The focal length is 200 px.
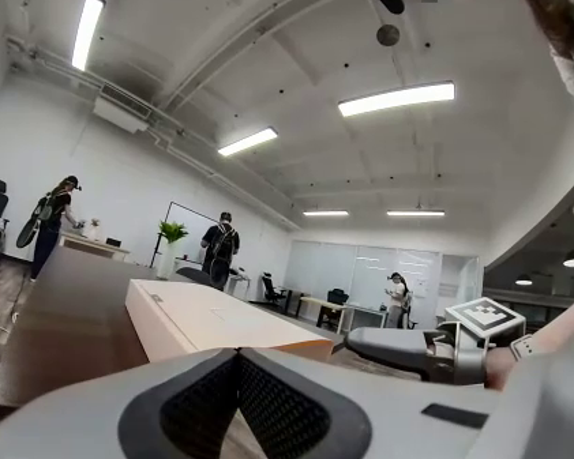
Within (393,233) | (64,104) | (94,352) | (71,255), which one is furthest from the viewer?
(393,233)

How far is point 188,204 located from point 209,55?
3.067 metres

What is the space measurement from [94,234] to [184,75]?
271.8 cm

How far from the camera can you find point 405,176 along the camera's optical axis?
4.734 m

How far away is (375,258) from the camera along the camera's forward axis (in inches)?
228.74

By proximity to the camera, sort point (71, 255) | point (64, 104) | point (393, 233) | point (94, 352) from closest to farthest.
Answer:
point (94, 352) < point (71, 255) < point (64, 104) < point (393, 233)

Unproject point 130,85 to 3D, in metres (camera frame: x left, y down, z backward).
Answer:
(2.621, -2.701, -2.599)

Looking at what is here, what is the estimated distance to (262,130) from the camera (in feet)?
9.419

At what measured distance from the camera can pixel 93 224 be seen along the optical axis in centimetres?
202.2

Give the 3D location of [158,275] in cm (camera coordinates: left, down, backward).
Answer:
(63.0, 23.2, -87.9)

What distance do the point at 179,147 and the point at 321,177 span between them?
3651mm

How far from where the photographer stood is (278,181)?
6192mm

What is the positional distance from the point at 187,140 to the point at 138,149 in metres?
1.075

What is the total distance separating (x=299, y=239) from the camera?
23.550 feet

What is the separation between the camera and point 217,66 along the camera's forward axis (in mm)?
2504

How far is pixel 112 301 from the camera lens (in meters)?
0.322

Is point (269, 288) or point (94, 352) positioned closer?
point (94, 352)

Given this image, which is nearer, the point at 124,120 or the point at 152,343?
the point at 152,343

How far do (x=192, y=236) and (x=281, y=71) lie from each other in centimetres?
307.7

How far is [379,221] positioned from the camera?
617.3 cm

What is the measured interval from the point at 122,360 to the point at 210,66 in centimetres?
361.2

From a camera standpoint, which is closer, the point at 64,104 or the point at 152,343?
the point at 152,343

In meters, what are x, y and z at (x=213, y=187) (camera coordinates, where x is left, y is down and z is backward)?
(1.796, -1.081, -4.864)
